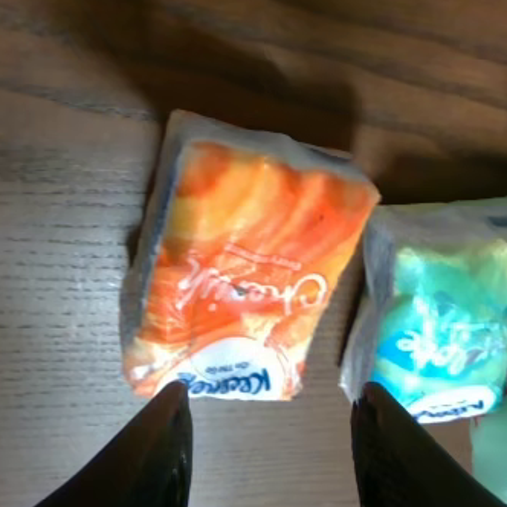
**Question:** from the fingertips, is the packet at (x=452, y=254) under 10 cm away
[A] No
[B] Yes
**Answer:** [B] Yes

